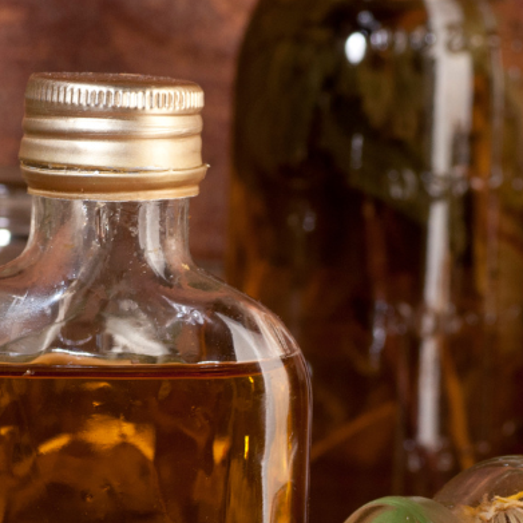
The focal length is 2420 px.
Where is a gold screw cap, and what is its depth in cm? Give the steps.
Location: (111, 137)
Opposite edges: (23, 133), (199, 141)
Span in the image = √((199 - 23)² + (141 - 133)²) = 176 px
True span ≈ 2.8 cm
Depth = focal length · true span / span in the image = 2420 · 2.8 / 176 = 38.5 cm
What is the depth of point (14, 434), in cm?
38.5
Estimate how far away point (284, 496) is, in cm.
39.5
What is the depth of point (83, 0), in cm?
54.8
